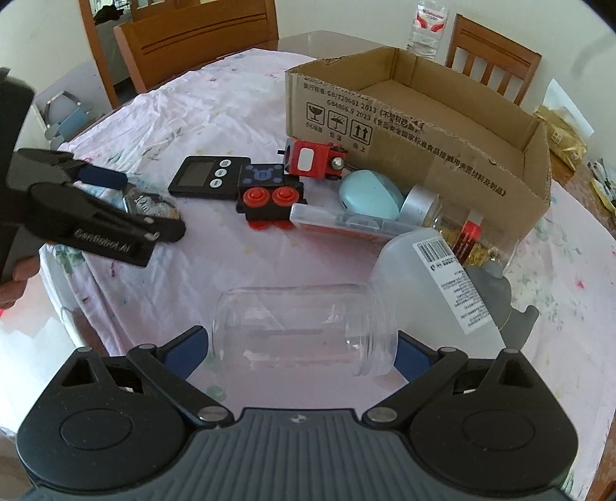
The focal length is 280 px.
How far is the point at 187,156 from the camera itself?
0.875ft

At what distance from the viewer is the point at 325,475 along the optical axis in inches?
1.53

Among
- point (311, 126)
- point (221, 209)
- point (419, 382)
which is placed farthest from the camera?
point (311, 126)

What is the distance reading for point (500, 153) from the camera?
28.9 centimetres

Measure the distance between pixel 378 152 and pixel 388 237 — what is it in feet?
0.323

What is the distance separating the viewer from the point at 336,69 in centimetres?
26.9

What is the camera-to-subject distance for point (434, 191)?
21.1cm

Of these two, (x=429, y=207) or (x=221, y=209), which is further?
(x=221, y=209)

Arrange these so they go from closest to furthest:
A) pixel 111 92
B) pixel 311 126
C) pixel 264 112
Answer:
pixel 311 126 → pixel 264 112 → pixel 111 92

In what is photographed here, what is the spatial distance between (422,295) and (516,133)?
1.183 ft

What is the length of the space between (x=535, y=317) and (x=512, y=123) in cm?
31.3

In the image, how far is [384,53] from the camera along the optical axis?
314 millimetres

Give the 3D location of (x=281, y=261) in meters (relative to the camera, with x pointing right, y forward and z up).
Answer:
(-0.012, 0.205, 0.002)

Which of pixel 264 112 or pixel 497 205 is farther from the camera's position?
pixel 264 112

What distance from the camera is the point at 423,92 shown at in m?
0.352

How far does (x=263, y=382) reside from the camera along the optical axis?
161 mm

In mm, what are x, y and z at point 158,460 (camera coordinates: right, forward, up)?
(-25, 38, -36)

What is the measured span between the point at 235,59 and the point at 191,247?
436 mm

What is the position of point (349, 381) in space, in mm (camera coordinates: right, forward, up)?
(31, 162, -71)

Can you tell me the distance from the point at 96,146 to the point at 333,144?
1.026 ft

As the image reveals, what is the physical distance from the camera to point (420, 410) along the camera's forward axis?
0.180 feet

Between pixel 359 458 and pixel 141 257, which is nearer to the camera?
pixel 359 458

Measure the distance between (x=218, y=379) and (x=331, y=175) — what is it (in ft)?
0.571
